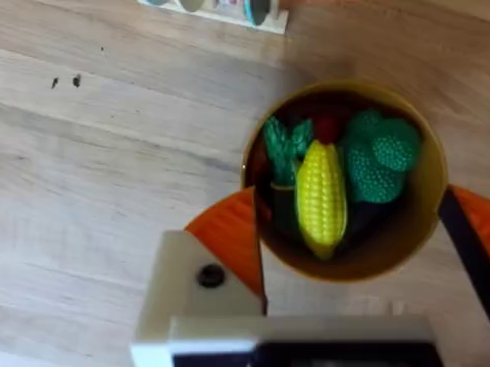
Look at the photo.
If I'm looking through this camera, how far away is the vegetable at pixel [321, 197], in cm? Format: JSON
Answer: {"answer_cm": 23.6}
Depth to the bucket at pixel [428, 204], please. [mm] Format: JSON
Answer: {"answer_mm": 261}
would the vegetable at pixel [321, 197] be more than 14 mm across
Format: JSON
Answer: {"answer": true}
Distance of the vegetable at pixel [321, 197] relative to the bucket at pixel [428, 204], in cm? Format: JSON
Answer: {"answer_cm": 8.3}
